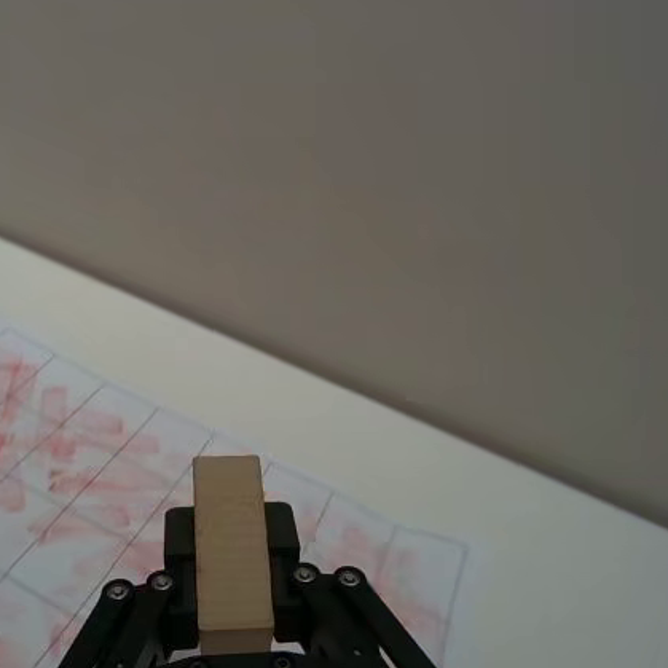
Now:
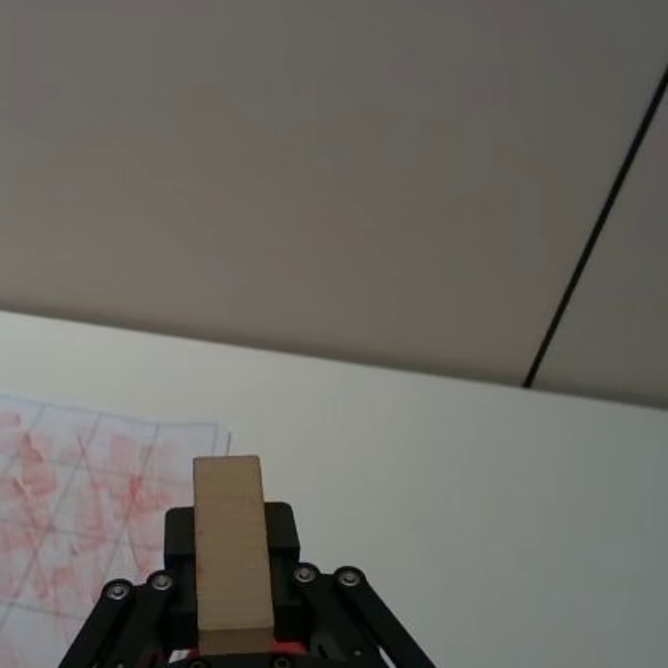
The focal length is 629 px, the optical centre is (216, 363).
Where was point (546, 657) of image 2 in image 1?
out of view
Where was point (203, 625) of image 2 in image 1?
on the gripper
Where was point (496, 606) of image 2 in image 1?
out of view
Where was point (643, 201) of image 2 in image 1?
out of view
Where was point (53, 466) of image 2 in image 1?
hidden
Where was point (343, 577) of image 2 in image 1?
on the gripper
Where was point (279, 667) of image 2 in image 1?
on the gripper
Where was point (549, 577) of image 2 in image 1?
out of view
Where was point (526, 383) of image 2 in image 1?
out of view
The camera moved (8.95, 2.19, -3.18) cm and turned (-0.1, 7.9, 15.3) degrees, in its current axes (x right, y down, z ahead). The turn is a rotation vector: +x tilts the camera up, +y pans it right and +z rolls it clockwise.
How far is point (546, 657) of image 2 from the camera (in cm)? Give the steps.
Match in image 1: out of view, so can't triangulate
Depth by eye ~ 26.8 cm
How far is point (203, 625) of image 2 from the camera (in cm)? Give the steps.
Match in image 1: it moves with the camera, so can't triangulate
Depth by eye ~ 14.0 cm
